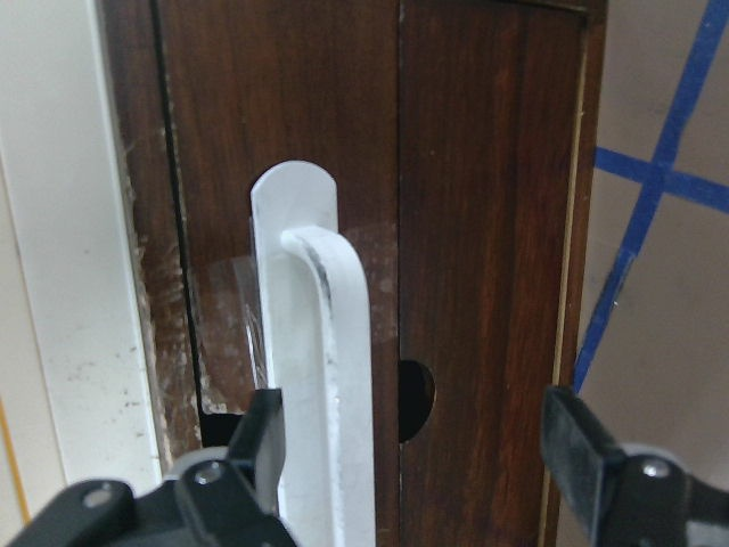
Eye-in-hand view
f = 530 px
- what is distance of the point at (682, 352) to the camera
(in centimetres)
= 22.9
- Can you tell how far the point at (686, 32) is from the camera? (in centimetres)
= 20.6
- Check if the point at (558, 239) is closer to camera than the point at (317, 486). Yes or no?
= No.
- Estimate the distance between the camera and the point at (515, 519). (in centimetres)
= 27.9
